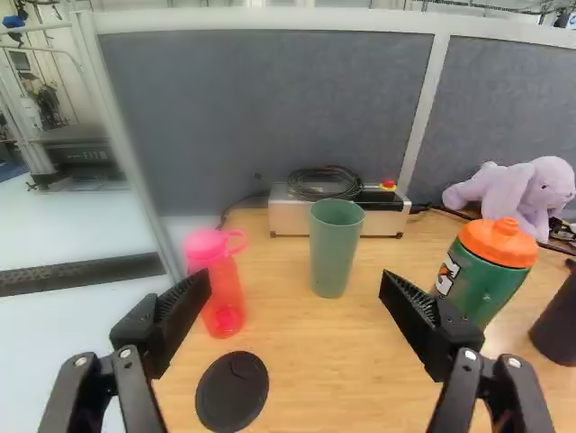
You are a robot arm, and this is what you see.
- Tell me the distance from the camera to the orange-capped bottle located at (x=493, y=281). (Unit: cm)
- 21.7 cm
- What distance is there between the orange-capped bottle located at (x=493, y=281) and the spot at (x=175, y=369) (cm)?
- 40.0 cm
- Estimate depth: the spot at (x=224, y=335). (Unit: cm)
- 32.4 cm
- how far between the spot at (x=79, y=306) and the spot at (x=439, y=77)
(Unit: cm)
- 185.0 cm
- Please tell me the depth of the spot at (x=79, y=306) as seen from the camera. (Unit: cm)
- 113.4 cm
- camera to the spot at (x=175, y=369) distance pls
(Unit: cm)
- 29.0 cm
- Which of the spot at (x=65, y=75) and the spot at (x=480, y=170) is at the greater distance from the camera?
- The spot at (x=65, y=75)
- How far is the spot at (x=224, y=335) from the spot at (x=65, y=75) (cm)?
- 746.8 cm
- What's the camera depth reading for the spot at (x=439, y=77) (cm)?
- 54.9 cm
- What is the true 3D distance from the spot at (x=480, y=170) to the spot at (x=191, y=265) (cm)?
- 79.9 cm
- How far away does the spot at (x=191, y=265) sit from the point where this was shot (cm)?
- 25.7 cm
